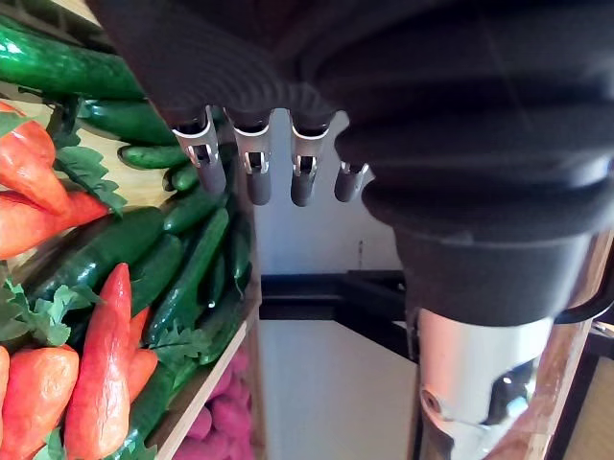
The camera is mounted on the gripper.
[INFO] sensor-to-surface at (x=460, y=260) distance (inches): 2.5
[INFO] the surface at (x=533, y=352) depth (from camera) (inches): 3.0
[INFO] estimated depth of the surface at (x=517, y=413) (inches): 3.3
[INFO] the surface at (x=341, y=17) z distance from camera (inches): 1.9
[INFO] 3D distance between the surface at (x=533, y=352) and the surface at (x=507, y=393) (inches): 0.6
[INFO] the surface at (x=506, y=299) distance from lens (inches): 2.6
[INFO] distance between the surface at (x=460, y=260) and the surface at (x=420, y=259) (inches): 0.4
